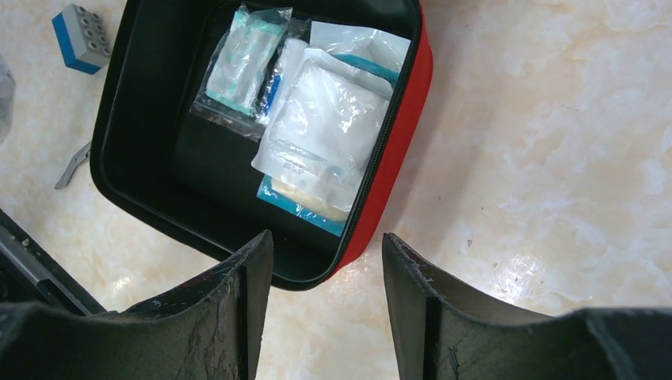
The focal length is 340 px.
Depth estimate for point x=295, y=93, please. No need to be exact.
Roughly 0.27 m
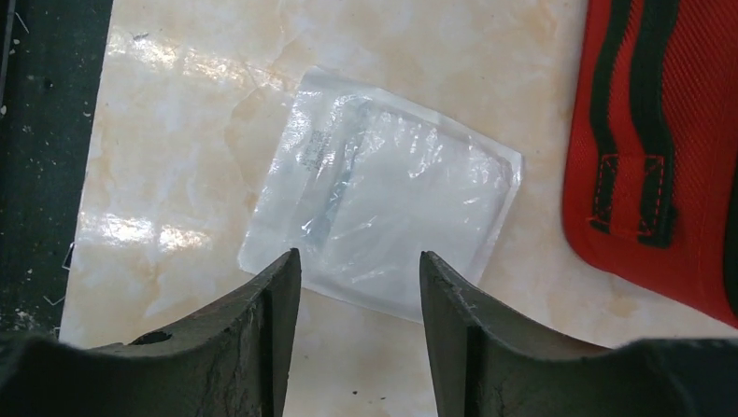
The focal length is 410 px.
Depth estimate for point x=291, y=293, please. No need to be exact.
Roughly 0.13 m
